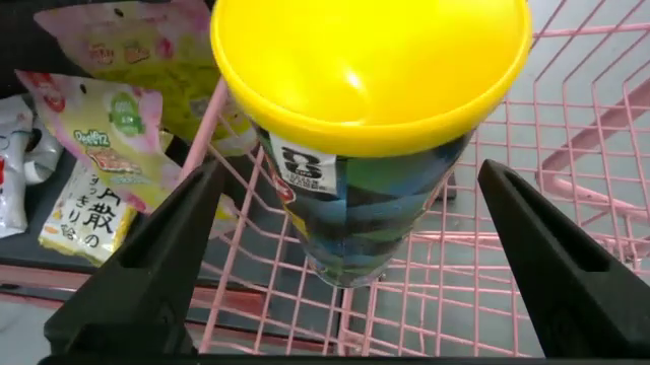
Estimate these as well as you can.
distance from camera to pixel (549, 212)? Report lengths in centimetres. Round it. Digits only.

9

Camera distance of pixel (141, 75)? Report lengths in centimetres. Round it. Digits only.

33

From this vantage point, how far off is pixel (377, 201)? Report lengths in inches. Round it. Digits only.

3

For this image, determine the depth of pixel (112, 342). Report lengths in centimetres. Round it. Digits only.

6

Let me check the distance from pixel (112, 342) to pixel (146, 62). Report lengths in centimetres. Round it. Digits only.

32

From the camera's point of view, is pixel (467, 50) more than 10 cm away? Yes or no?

No

